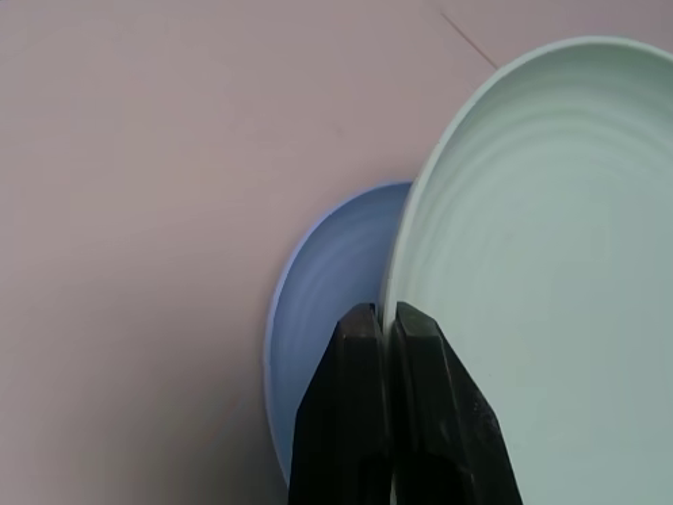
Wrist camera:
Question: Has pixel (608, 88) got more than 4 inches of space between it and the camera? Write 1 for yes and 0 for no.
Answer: 1

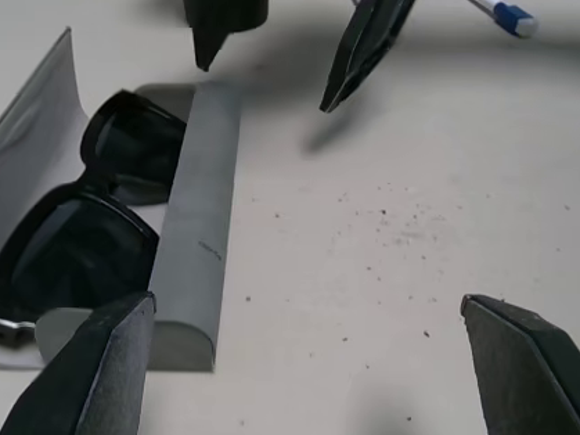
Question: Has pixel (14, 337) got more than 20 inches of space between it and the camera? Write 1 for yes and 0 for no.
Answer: 0

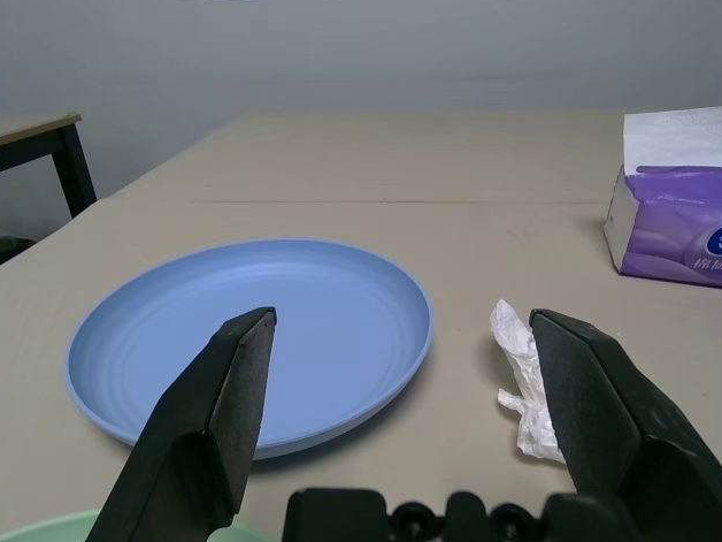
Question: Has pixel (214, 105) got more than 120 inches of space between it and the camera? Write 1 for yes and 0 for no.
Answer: 0

